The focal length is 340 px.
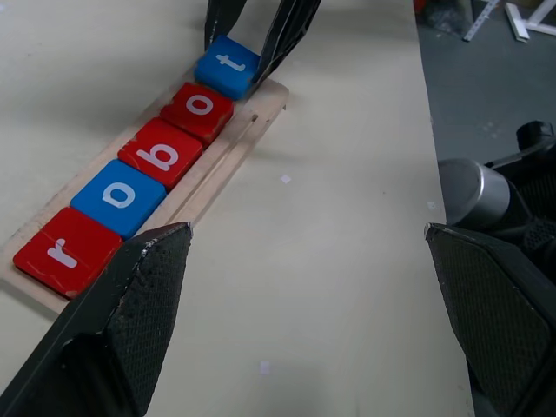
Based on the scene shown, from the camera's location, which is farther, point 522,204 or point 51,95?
point 522,204

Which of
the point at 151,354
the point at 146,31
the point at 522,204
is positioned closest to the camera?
the point at 151,354

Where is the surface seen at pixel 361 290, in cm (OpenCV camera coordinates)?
(4.0, 3.9, 16.3)

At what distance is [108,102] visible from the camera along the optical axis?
0.19 m

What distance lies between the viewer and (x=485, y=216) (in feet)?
1.07

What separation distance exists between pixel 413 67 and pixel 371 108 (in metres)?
0.06

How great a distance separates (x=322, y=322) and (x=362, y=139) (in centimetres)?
11.2

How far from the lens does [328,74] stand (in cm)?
22.9

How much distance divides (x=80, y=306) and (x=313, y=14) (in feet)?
0.59

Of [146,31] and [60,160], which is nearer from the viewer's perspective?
[60,160]

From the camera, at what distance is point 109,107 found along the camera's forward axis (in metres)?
0.19

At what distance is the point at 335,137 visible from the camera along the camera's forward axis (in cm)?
20.6

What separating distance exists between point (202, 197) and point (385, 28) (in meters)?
0.20

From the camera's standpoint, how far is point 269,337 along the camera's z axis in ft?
0.48

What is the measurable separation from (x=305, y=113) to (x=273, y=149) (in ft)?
0.12

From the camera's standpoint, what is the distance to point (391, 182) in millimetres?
197

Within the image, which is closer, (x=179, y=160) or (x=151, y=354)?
(x=151, y=354)

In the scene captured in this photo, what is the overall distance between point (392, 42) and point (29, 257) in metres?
0.27

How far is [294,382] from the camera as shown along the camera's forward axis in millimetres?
140

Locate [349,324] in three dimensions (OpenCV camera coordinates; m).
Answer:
(0.033, 0.052, 0.155)

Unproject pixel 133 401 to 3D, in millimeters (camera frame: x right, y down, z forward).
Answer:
(-28, 37, 65)

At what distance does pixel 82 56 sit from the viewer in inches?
7.90

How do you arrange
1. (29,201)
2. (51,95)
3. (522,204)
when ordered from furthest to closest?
1. (522,204)
2. (51,95)
3. (29,201)
